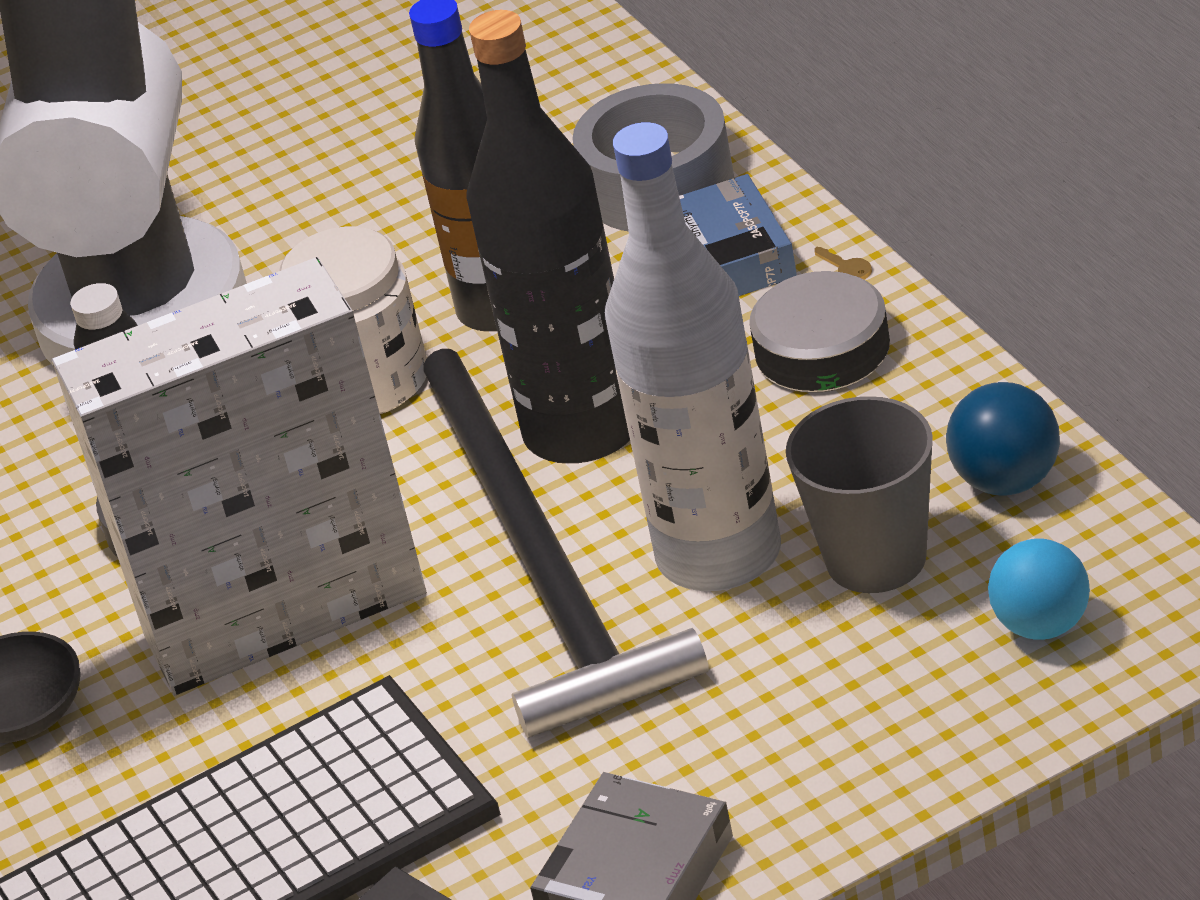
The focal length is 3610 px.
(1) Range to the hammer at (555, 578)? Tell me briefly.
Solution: Roughly 2.1 m from the viewpoint.
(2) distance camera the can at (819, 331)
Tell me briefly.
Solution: That's 2.2 m.
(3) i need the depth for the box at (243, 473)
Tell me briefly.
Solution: 2.0 m.
